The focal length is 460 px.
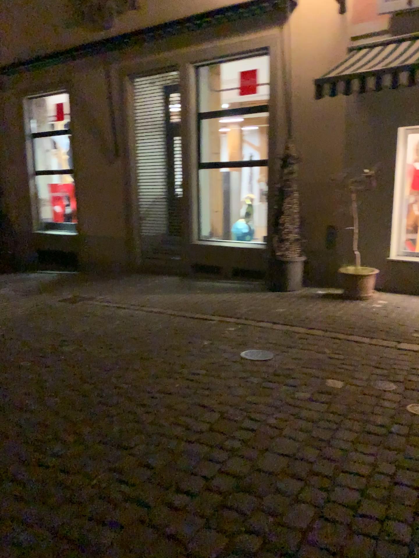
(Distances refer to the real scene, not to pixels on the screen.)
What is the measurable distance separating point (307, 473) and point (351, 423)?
691 millimetres

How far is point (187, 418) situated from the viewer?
9.56 feet

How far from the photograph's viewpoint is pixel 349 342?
14.7 ft

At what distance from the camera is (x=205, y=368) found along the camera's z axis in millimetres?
3818

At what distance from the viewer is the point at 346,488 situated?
2.20m

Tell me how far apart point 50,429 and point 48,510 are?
0.78 meters

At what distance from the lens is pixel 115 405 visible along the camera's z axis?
311 centimetres

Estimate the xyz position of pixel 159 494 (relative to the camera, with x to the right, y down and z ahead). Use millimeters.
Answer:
(-229, 1034, 2143)

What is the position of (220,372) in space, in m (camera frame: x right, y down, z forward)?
(0.10, 0.81, 3.72)

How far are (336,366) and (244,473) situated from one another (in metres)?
1.81

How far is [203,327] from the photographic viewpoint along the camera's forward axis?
16.1 feet

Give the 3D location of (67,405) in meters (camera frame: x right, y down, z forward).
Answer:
(-0.95, 0.90, 3.11)

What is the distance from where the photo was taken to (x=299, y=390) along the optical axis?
337cm

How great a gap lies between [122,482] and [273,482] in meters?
0.73

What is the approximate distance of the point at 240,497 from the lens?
6.98 feet

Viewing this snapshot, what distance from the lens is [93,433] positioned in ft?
8.91
